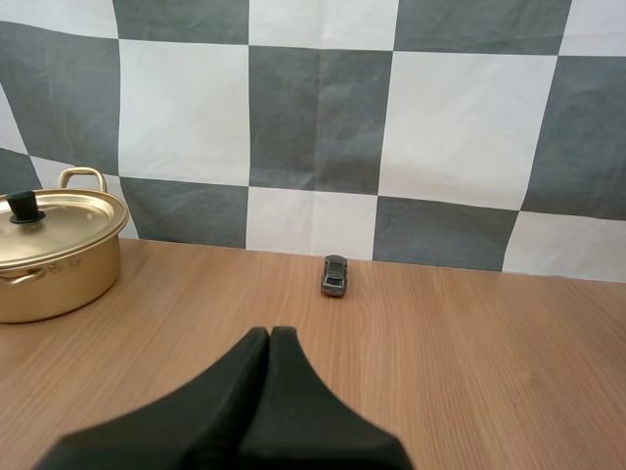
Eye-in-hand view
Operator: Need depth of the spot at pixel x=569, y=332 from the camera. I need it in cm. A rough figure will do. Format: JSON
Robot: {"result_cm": 36}
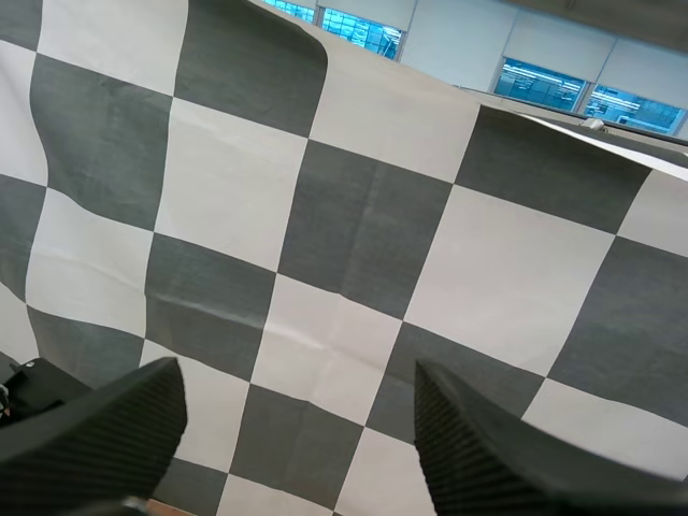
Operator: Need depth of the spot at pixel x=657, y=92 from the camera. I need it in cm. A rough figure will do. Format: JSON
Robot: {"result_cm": 315}
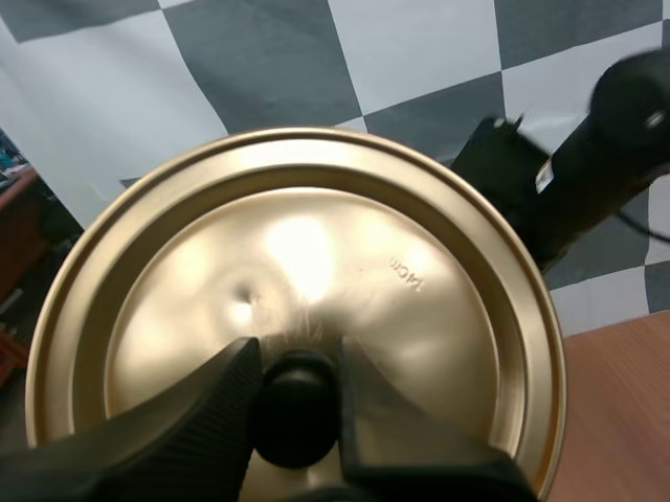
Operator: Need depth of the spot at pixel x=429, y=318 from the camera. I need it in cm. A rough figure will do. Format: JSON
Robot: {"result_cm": 15}
